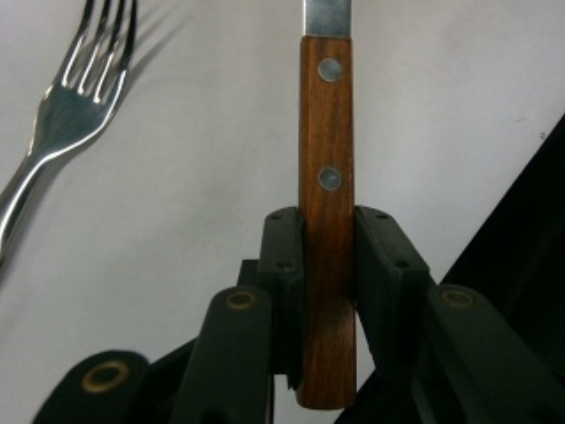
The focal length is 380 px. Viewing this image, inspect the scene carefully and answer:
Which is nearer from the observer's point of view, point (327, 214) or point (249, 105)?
point (327, 214)

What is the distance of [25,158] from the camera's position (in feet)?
0.45

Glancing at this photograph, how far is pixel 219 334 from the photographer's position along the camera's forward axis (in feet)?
0.19

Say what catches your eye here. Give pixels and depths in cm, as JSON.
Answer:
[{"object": "knife", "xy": [327, 177], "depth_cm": 8.7}, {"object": "fork", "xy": [53, 151], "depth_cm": 13.9}]

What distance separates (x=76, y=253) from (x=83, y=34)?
82 millimetres

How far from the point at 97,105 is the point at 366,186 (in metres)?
0.11

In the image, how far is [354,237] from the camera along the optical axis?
0.09 metres

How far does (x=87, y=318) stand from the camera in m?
0.14

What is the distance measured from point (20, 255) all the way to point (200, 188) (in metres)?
0.07

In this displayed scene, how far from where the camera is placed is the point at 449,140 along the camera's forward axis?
157 millimetres

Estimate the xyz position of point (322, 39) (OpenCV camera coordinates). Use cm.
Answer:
(0.9, -3.9, 8.6)

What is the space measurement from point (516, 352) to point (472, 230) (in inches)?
4.40

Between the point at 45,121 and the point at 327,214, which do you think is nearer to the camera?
the point at 327,214

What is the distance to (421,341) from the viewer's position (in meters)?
0.07

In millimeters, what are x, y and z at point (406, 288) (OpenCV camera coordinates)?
(22, 14, 68)

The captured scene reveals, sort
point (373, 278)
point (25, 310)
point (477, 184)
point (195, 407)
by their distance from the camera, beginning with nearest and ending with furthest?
point (195, 407), point (373, 278), point (25, 310), point (477, 184)

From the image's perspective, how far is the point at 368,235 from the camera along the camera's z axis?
0.08 metres

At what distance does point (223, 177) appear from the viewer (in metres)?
0.14
